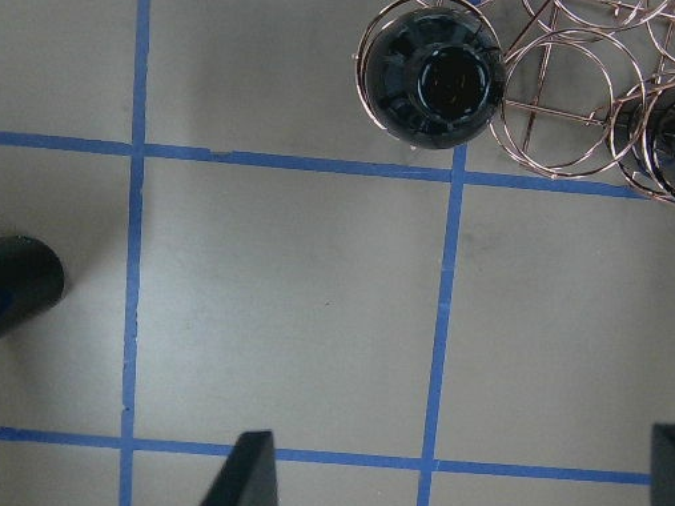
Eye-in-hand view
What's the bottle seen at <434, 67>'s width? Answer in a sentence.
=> The width across the bottle seen at <434, 67> works out to 6.8 cm.
